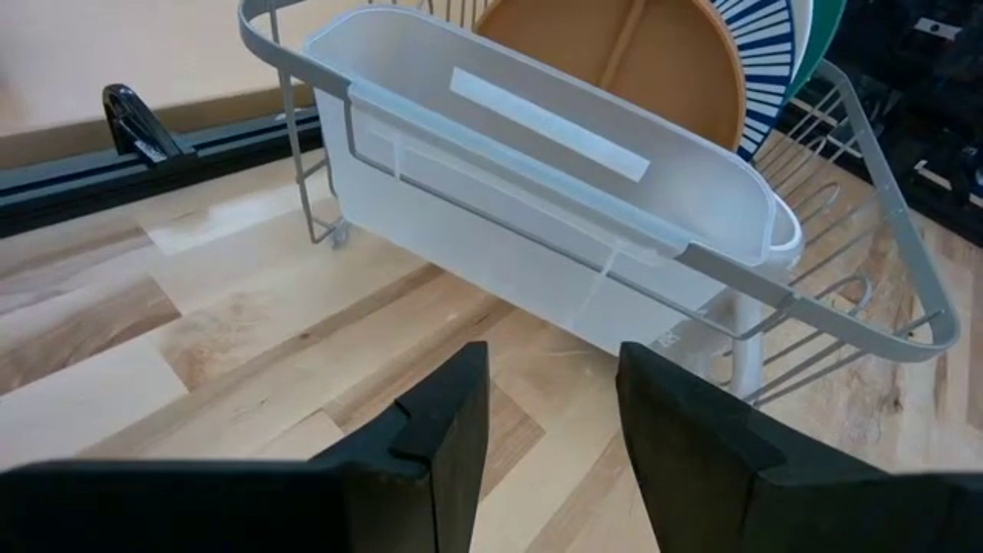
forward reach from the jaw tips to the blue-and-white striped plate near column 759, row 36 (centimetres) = 25.9
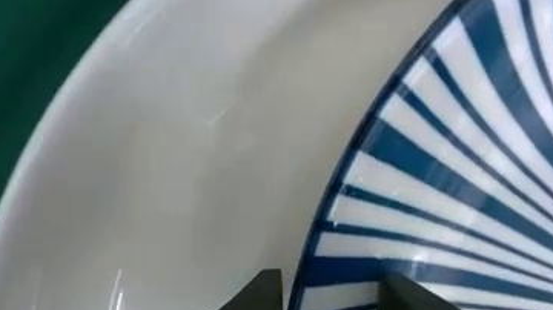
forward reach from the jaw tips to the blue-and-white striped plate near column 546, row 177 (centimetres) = 0.9
